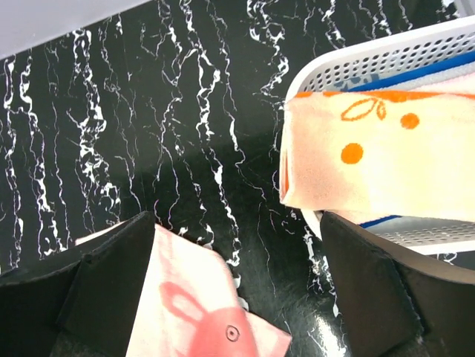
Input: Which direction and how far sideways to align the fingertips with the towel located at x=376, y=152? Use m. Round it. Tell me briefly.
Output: Close to 0.15 m to the right.
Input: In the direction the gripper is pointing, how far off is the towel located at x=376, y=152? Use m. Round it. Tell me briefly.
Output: Looks like 0.14 m.
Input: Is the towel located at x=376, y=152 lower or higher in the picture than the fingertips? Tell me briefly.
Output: In the picture, the towel located at x=376, y=152 appears higher than the fingertips.
